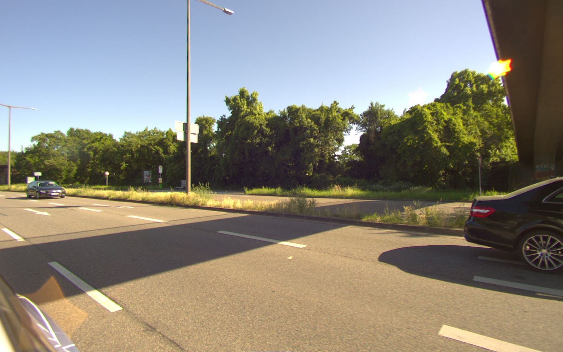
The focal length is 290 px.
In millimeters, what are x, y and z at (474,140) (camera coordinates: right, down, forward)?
(17138, -2899, 25347)

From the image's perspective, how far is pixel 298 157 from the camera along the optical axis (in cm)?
3606

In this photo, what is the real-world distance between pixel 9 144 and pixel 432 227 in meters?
55.3

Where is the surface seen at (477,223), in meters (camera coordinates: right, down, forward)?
(3.42, 0.80, 5.00)

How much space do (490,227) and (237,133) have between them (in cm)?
3517

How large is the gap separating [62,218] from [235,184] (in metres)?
30.6

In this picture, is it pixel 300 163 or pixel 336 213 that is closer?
pixel 336 213

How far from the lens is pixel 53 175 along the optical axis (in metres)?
79.1

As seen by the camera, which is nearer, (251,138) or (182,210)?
(182,210)

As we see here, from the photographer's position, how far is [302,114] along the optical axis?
1318 inches

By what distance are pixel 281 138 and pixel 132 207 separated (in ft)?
79.8

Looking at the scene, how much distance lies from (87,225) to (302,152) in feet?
84.2

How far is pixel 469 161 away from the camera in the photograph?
2500cm

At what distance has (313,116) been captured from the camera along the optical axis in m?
35.2

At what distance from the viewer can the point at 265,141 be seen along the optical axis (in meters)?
36.7

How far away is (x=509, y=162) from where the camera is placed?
3667 centimetres

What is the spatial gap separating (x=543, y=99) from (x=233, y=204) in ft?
53.6

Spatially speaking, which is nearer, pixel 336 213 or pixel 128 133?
pixel 336 213

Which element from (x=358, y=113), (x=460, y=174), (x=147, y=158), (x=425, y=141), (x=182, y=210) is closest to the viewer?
(x=182, y=210)

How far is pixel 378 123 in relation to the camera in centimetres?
3357

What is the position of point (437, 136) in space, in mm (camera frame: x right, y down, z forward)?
(14141, -3327, 25877)

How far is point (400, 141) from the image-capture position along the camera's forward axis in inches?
1054

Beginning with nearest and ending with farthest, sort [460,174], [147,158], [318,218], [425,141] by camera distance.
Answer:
1. [318,218]
2. [425,141]
3. [460,174]
4. [147,158]
